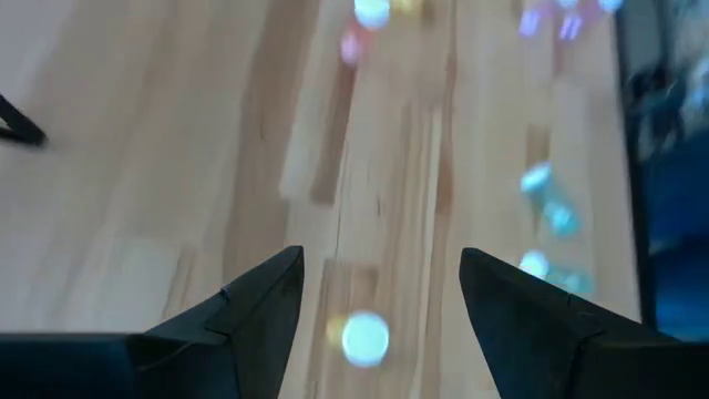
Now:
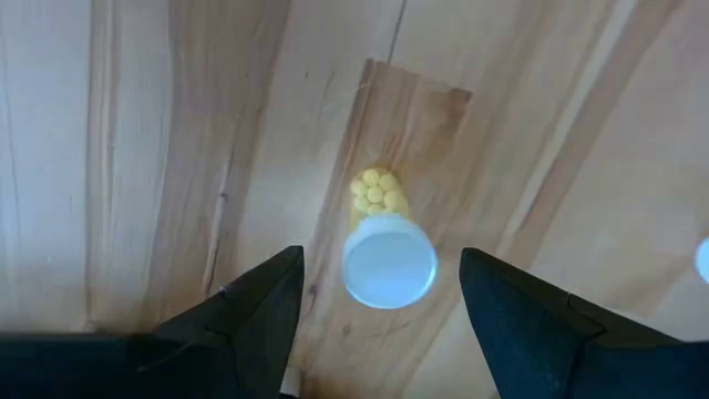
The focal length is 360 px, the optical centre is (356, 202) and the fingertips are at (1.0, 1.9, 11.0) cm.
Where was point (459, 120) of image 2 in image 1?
[376, 284]
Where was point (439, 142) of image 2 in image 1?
[369, 297]
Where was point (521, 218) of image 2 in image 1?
[424, 329]
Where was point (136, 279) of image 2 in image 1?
out of view
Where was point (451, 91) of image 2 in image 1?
[369, 270]
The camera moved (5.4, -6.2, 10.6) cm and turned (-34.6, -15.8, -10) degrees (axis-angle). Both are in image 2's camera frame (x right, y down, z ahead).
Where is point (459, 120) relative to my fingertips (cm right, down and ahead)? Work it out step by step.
Same point in image 1: (376, 284)
Lens distortion: small
Without the rotation = (376, 284) rotated by (34.6, 15.8, 10) degrees = (490, 69)
Shift in y = 69 - 120 = -51 px
Pixels from centre = 69 - 202 = -133 px
Depth = (focal length · move down - pixels from centre · move ahead) / shift = (360 · (-6.2) - (-133) · 10.6) / (-51) = (-2232 - (-1409.8)) / (-51) = -822.2 / (-51) = 16.1 cm
Right of the camera = (x - centre x) · depth / focal length = (459 - 356) · 16.1 / 360 = 4.6 cm
Down from the camera = (y - centre y) · depth / focal length = (120 - 202) · 16.1 / 360 = -3.7 cm
Offset = (right, down, depth) - fingertips = (4.6, -3.7, 16.1) - (1.0, 1.9, 11.0) = (3.6, -5.6, 5.1) cm
Between the fingers? no
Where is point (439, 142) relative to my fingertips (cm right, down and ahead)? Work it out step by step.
Same point in image 1: (369, 297)
Lens distortion: small
Without the rotation = (369, 297) rotated by (34.6, 15.8, 10) degrees = (479, 82)
Shift in y = 82 - 142 = -60 px
Pixels from centre = 82 - 202 = -120 px
Depth = (focal length · move down - pixels from centre · move ahead) / shift = (360 · (-6.2) - (-120) · 10.6) / (-60) = (-2232 - (-1272)) / (-60) = -960 / (-60) = 16.0 cm
Right of the camera = (x - centre x) · depth / focal length = (439 - 356) · 16.0 / 360 = 3.7 cm
Down from the camera = (y - centre y) · depth / focal length = (142 - 202) · 16.0 / 360 = -2.7 cm
Offset = (right, down, depth) - fingertips = (3.7, -2.7, 16.0) - (1.0, 1.9, 11.0) = (2.7, -4.6, 5.0) cm
Between the fingers? no
